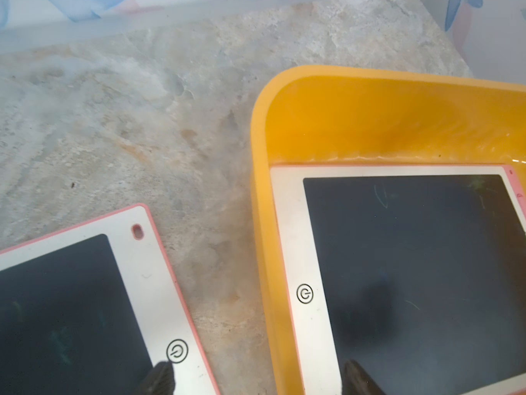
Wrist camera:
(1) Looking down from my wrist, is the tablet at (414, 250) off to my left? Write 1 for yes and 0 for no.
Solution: 0
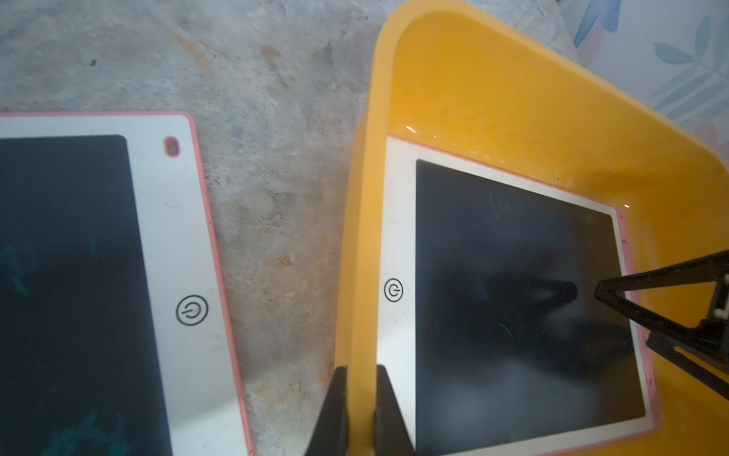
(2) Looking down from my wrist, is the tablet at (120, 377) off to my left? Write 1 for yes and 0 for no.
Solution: 1
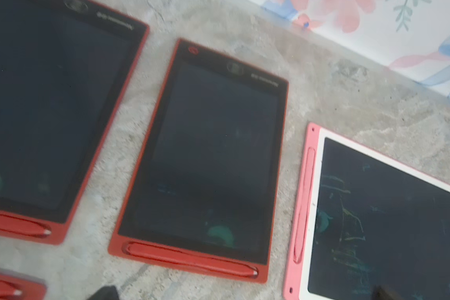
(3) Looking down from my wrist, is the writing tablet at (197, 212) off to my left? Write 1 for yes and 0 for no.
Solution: 1
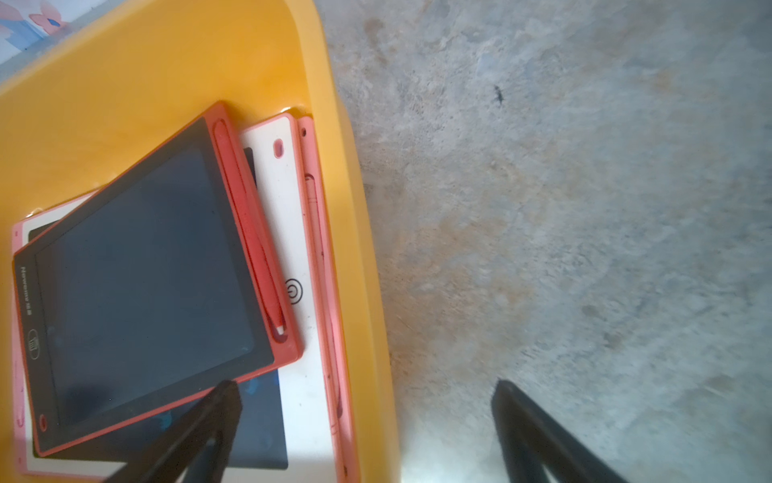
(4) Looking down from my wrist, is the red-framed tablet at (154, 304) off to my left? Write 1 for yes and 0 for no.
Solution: 1
